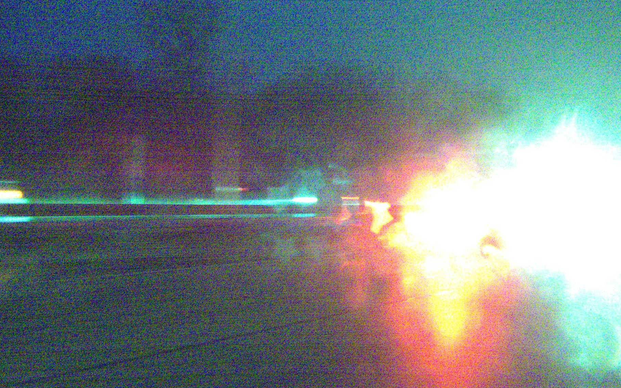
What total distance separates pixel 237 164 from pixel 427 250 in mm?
29552

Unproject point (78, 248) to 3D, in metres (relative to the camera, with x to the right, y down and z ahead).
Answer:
(-4.83, 1.09, 7.07)

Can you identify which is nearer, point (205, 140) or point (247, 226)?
point (247, 226)

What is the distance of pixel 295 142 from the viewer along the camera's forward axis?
3233 centimetres

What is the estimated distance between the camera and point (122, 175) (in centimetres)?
2586

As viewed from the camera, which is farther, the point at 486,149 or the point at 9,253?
the point at 486,149

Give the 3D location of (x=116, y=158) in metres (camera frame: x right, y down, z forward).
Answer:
(-14.20, -2.50, 24.89)

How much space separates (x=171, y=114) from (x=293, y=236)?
23.7 meters

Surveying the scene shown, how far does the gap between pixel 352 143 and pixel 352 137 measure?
65 centimetres

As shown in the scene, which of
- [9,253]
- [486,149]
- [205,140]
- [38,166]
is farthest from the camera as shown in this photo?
[486,149]

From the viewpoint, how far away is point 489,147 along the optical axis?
3983 cm

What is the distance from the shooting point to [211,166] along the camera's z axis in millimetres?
28664

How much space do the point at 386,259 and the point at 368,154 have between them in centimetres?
3269

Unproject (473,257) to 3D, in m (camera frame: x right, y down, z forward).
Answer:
(4.05, 1.51, 8.29)

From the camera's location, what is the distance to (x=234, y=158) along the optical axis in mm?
32070

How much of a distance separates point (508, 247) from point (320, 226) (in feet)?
17.8

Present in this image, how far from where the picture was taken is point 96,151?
902 inches

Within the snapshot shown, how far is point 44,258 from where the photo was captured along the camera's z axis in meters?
6.75

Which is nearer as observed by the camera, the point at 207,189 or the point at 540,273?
the point at 540,273

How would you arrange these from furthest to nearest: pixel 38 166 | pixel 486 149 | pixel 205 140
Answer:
pixel 486 149 → pixel 205 140 → pixel 38 166

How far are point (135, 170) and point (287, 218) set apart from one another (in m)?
18.7

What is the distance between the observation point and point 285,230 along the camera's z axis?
9814 mm

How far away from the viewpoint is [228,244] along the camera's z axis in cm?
854
